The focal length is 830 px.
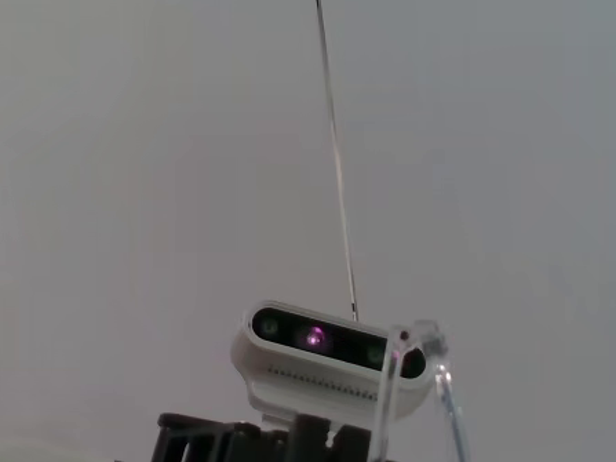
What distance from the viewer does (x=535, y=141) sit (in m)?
0.746

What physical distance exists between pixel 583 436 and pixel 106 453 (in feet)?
1.310

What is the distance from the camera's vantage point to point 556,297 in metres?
0.727

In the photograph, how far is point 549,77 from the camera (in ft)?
2.475

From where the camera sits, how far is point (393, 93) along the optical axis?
754 millimetres

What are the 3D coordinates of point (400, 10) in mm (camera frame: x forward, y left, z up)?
(764, -83, 200)

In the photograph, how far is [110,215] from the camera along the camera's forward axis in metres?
0.742

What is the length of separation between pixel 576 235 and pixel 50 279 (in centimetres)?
46.1

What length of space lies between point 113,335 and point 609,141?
465 millimetres

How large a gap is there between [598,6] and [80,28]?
46.9 centimetres

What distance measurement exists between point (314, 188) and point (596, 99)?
25.8cm

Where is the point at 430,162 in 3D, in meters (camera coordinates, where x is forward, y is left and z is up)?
(0.744, -0.108, 0.061)

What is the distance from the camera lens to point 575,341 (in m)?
0.721

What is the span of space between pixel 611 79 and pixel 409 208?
210 millimetres

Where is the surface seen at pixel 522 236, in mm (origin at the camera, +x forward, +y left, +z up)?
(734, -185, -5)

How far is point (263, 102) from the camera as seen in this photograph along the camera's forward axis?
2.475ft

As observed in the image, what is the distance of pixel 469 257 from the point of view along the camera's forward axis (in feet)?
2.401

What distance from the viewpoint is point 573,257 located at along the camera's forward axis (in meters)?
0.732
